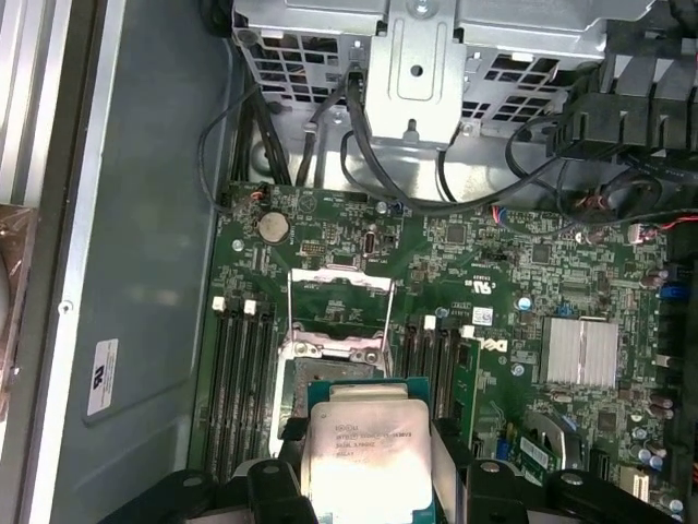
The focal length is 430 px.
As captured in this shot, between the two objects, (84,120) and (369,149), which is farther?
(369,149)

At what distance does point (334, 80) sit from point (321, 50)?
33 millimetres

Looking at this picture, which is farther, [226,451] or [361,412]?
[226,451]

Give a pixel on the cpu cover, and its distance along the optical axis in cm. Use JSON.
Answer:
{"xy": [316, 275], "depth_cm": 29.1}

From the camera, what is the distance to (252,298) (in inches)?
11.47

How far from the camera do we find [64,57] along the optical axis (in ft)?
0.491

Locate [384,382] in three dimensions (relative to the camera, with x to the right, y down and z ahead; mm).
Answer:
(15, 45, 170)

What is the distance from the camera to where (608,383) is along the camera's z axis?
0.273 metres

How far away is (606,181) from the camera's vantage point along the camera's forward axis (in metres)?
0.280

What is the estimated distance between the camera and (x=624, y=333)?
28.5 centimetres

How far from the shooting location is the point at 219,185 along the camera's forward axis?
0.296 metres

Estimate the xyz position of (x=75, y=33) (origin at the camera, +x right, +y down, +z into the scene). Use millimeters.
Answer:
(-95, -82, 150)

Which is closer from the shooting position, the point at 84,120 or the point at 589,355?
the point at 84,120

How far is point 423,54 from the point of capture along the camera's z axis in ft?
0.713

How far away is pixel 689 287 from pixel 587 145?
134 millimetres

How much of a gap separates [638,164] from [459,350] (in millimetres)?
144

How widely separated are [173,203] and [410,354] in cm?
17.1

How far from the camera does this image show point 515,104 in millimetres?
278
